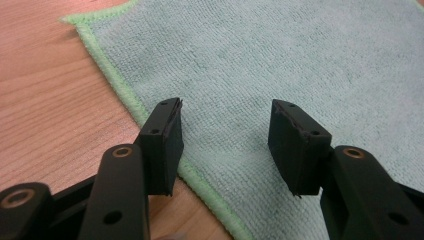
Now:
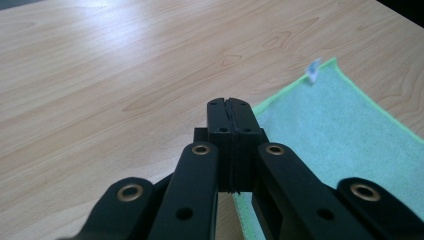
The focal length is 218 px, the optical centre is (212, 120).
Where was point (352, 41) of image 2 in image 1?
out of view
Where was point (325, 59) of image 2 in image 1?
out of view
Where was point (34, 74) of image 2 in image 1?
out of view
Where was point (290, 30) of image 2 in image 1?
out of view
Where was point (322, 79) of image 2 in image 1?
out of view
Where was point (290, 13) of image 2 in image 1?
out of view
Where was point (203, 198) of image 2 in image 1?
on the gripper
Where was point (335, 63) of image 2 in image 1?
out of view
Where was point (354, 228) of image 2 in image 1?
on the gripper
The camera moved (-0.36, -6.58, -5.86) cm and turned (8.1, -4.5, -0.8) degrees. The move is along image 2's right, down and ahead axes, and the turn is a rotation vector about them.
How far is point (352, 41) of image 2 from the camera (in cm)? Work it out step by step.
Match in image 1: out of view, so can't triangulate
Depth by eye ~ 32.2 cm
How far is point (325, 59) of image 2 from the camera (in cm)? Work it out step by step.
Match in image 1: out of view, so can't triangulate
Depth by eye ~ 29.3 cm
